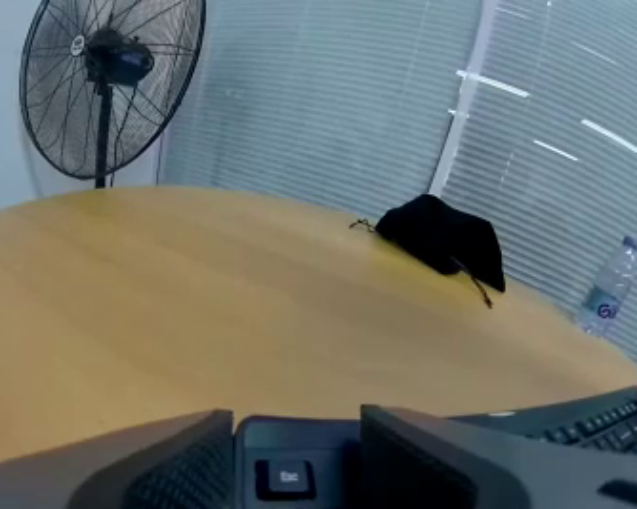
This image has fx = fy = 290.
[INFO] the spot at pixel <277, 273> depth estimate: 28 cm
[INFO] direct distance the spot at pixel <277, 273>–the spot at pixel <260, 319>: 8 cm
[INFO] the spot at pixel <388, 204> depth estimate: 81 cm
[INFO] the spot at pixel <348, 124> depth estimate: 80 cm
[INFO] deeper of the spot at pixel <260, 319> and the spot at pixel <483, 84>: the spot at pixel <483, 84>
[INFO] the spot at pixel <544, 359> depth value: 28 cm
[INFO] the spot at pixel <384, 107> distance to camera: 76 cm
